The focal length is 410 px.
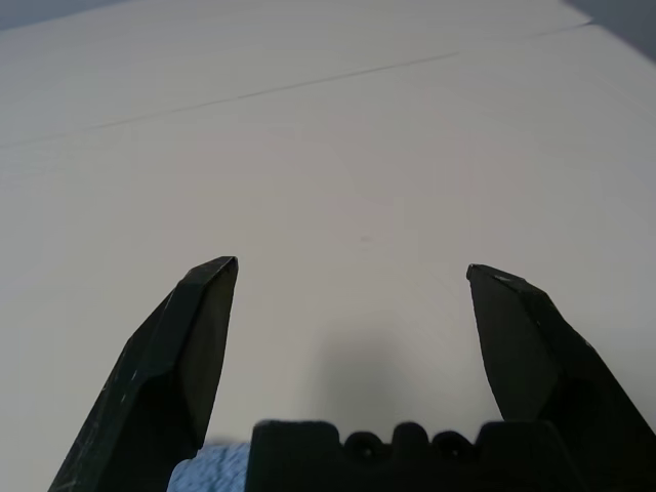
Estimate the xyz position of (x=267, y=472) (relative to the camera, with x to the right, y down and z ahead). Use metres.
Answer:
(-0.008, 0.032, 0.056)

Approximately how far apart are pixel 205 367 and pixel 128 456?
28 millimetres

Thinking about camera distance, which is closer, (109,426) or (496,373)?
(109,426)

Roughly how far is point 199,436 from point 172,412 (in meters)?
0.013

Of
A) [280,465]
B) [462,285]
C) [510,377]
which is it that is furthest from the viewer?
[462,285]

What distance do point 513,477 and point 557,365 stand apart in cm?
3.1

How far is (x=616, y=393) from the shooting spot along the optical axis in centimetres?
7.3

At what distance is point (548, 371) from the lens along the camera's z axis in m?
0.081

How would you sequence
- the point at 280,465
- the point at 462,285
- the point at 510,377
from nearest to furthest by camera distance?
the point at 280,465 < the point at 510,377 < the point at 462,285

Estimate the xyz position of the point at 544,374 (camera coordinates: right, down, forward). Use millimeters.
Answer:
(46, 27, 82)

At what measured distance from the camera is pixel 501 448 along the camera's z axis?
60mm

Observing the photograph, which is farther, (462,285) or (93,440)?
(462,285)

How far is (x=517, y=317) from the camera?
3.77 inches

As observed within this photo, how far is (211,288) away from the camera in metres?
0.095

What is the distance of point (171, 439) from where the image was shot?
78 millimetres

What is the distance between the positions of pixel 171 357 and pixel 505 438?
58 mm

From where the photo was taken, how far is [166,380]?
0.233ft

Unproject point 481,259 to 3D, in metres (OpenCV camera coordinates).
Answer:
(0.080, 0.007, 0.203)

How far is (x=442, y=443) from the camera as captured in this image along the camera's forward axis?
6.2 centimetres

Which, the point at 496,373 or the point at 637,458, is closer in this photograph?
the point at 637,458

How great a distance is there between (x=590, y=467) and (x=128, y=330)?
21.9 cm

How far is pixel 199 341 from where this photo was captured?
0.085 metres
